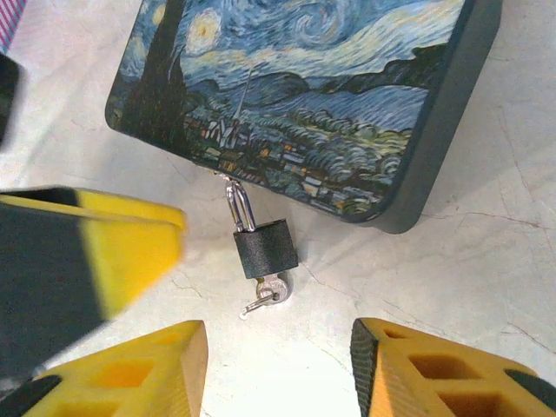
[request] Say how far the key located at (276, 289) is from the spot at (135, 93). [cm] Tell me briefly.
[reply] The Euclidean distance from the key located at (276, 289) to the spot at (135, 93) measures 13.7 cm.
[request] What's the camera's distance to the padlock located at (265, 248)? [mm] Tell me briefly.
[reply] From the viewpoint of this photo, the padlock located at (265, 248) is 192 mm away.
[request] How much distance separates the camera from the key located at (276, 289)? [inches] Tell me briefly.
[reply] The z-distance from the camera to the key located at (276, 289) is 8.1 in.
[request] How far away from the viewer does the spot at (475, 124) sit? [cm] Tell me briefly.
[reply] The camera sees the spot at (475, 124) at a depth of 16.6 cm.
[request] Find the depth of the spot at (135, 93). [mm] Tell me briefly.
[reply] In camera coordinates, the spot at (135, 93) has a depth of 184 mm.
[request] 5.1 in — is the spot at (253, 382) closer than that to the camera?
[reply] no
